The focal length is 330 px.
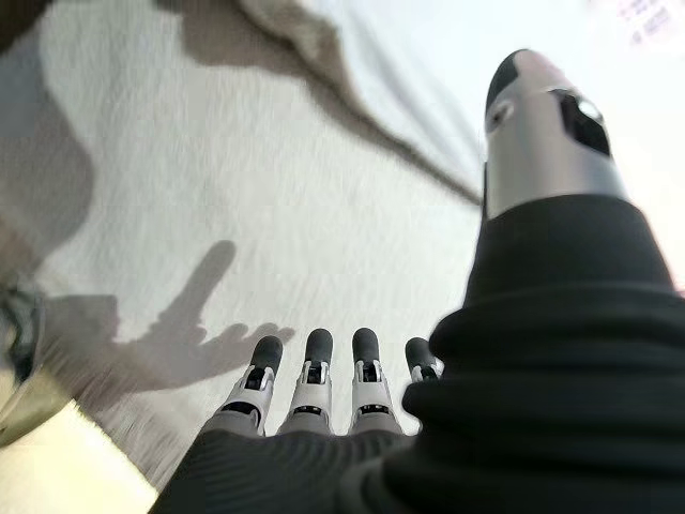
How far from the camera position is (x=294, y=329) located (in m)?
0.234

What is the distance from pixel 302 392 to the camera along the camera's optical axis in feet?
0.405

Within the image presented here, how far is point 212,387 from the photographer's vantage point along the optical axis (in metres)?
0.234

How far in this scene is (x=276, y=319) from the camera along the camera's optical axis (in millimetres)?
233

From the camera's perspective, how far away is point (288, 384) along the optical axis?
23.3cm

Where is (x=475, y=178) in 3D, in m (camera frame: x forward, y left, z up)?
(0.271, -0.111, 0.074)

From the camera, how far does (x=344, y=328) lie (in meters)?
0.238

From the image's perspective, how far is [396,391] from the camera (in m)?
0.243

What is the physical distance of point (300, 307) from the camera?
235 mm

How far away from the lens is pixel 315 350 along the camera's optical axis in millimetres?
147
